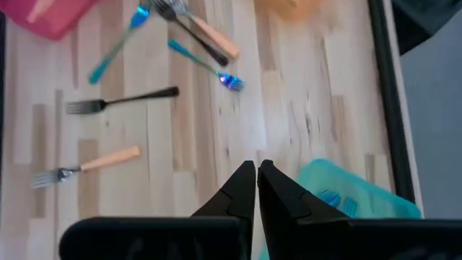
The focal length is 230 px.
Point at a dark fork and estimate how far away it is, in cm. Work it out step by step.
Location: (90, 107)
Edges: (65, 110), (178, 93)
Span in pixels = sqrt((178 - 65)^2 + (110 - 93)^2) = 114 px
True span ≈ 21.7 cm
Distance = focal length * true span / span in pixels = 230 * 21.7 / 114 = 43.8 cm
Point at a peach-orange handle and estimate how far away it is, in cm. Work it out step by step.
Location: (131, 152)
Edges: (82, 169), (139, 150)
Span in pixels = sqrt((139 - 82)^2 + (169 - 150)^2) = 60 px
True span ≈ 11.1 cm
Distance = focal length * true span / span in pixels = 230 * 11.1 / 60 = 42.5 cm
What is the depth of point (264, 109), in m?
0.439
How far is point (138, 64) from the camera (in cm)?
45.1
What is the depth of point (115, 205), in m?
0.419
